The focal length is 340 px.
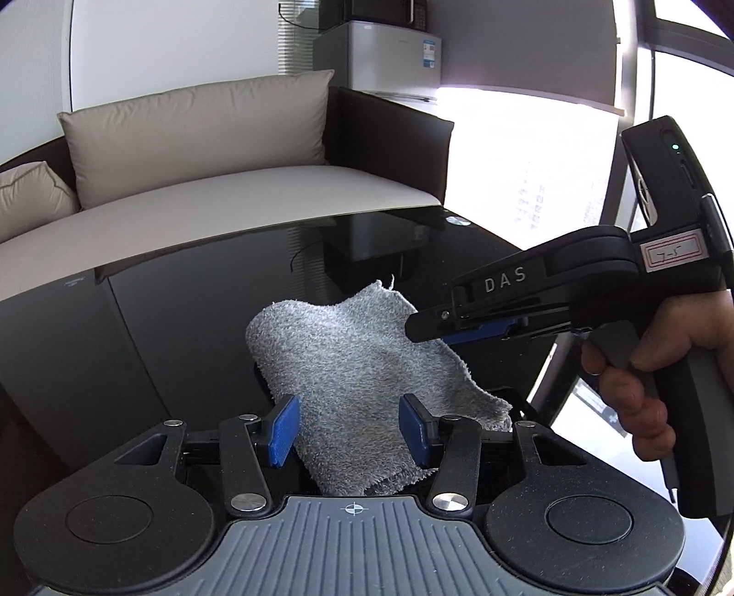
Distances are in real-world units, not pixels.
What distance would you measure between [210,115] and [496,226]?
1238 millimetres

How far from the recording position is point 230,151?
3.198ft

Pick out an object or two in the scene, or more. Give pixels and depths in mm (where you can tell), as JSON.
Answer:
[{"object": "grey terry towel", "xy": [362, 366], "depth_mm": 202}, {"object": "black glass table", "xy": [192, 321]}, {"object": "beige sofa", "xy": [206, 183], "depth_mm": 876}, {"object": "microwave", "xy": [376, 11]}]

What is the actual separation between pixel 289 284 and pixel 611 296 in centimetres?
27.7

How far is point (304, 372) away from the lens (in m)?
0.195

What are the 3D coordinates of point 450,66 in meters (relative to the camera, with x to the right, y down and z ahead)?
(0.450, -1.168, 1.205)

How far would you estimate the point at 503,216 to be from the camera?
4.414 feet

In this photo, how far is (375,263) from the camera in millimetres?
372

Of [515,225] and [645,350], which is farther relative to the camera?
[515,225]

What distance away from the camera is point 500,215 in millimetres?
1358

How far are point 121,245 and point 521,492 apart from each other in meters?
0.699

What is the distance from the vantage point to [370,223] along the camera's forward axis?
47.6cm

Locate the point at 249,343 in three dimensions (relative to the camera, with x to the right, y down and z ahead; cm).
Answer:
(-7.1, 1.5, 23.1)

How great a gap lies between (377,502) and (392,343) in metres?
0.168

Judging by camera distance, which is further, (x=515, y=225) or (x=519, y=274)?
(x=515, y=225)

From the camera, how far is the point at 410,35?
110.5cm

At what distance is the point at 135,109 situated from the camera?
30.69 inches

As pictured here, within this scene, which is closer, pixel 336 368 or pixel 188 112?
pixel 336 368
